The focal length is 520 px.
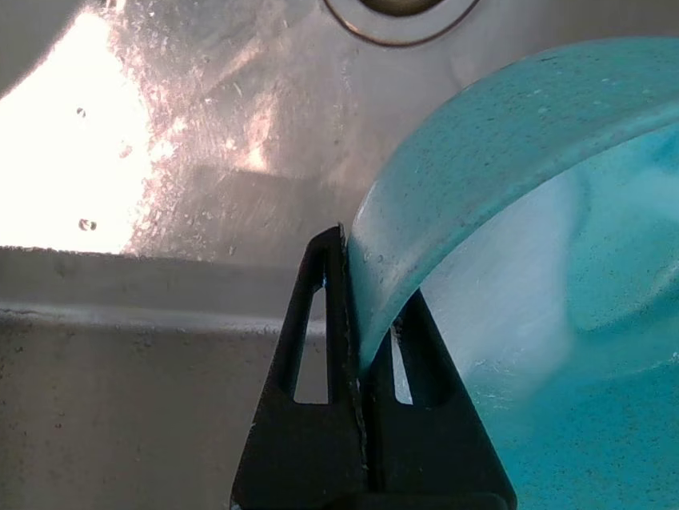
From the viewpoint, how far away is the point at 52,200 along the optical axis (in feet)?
1.01

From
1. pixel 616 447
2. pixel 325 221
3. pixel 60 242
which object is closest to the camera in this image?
pixel 616 447

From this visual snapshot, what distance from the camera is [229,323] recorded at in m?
0.37

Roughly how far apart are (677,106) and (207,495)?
25.5 cm

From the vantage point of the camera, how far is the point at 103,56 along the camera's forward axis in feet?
0.96

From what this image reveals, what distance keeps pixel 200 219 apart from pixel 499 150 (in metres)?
0.29

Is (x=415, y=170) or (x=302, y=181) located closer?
(x=415, y=170)

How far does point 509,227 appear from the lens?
15.0 cm

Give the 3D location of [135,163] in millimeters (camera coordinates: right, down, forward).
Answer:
(-129, -58, 324)

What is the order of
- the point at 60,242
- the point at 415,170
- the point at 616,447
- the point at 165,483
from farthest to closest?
the point at 60,242 → the point at 165,483 → the point at 616,447 → the point at 415,170

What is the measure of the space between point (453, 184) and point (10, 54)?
0.937 feet

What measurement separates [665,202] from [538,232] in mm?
31

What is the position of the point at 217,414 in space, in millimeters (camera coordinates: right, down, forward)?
(-72, 94, 302)

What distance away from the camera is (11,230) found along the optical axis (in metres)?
0.30

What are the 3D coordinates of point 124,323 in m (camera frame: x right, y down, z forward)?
(-0.144, 0.046, 0.340)

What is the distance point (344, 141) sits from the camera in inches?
14.76

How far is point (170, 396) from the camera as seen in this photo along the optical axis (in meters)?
0.30

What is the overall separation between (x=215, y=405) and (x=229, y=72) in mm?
204

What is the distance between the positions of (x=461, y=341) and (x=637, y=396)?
0.166ft

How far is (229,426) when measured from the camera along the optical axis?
298 mm

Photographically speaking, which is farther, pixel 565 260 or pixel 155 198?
pixel 155 198

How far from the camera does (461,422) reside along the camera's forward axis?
8.1cm

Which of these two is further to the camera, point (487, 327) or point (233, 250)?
point (233, 250)
